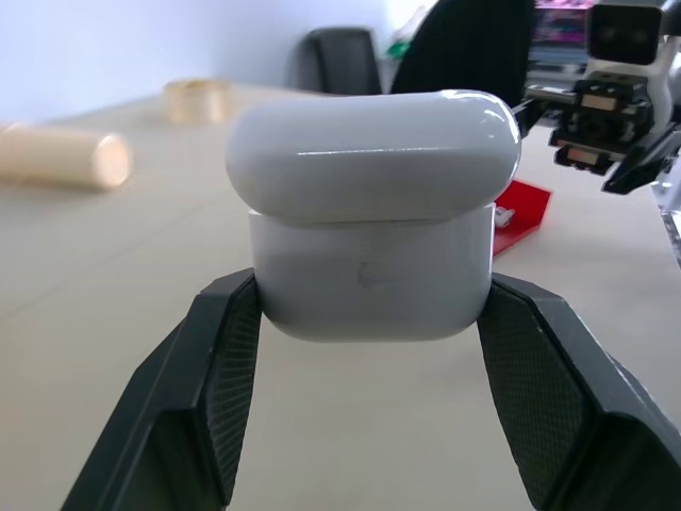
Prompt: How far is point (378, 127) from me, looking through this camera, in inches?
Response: 2.8 inches

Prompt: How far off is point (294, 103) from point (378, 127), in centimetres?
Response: 1.6 centimetres

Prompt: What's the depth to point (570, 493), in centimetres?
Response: 6.3 centimetres

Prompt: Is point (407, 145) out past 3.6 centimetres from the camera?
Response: yes

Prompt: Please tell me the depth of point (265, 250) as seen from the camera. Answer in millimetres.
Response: 86 millimetres

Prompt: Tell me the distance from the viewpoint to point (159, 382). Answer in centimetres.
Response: 6.2 centimetres

